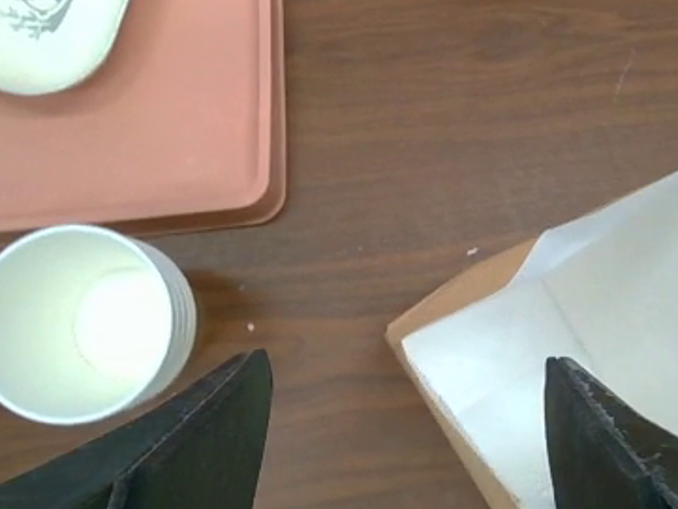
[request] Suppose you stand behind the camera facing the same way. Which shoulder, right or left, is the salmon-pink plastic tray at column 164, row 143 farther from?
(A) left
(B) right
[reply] B
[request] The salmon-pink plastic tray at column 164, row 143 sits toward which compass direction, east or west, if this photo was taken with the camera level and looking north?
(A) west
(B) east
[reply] A
